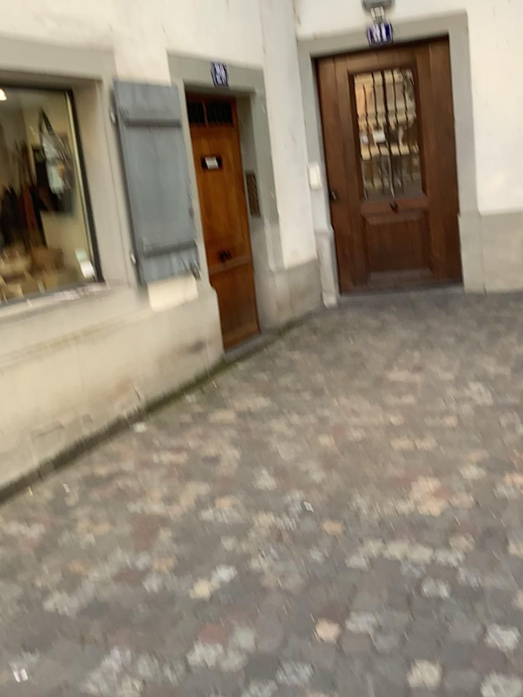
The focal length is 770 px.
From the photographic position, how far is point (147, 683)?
7.51 feet

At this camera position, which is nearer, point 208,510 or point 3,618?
point 3,618

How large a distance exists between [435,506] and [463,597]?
58 cm

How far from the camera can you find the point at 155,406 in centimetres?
480

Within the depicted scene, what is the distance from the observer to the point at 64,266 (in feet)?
15.3

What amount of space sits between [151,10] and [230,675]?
13.2ft

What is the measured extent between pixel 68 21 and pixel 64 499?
2521 mm

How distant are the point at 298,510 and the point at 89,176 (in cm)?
248

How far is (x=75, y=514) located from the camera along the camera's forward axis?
11.3ft

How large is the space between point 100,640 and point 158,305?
2.60 metres

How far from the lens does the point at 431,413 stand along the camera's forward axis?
3968 millimetres

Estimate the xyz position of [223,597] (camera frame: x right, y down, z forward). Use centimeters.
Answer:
(-13, 85, 266)

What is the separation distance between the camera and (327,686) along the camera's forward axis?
218 cm

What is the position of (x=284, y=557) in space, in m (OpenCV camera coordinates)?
(0.08, 0.77, 2.85)

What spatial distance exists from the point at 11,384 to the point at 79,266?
3.86 ft

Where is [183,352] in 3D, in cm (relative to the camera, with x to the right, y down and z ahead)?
(-51, 2, 500)

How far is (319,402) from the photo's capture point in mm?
4404

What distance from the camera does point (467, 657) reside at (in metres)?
2.20

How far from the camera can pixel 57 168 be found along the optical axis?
467 cm
